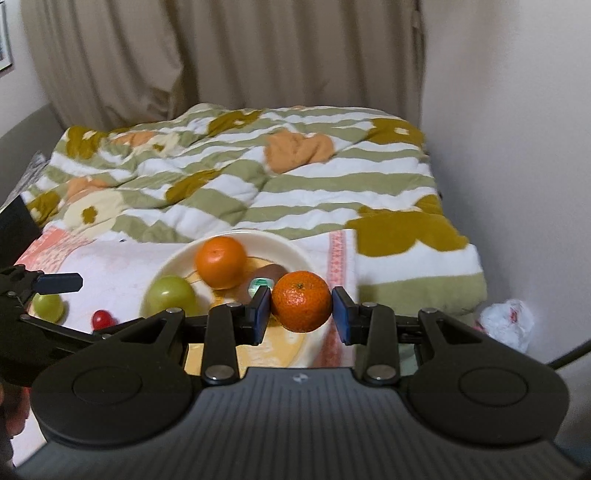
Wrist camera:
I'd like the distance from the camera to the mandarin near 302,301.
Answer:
0.123 m or so.
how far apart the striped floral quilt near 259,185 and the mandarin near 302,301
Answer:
About 0.665 m.
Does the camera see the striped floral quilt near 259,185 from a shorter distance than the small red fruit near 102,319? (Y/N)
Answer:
N
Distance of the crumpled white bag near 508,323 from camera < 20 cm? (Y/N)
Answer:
N
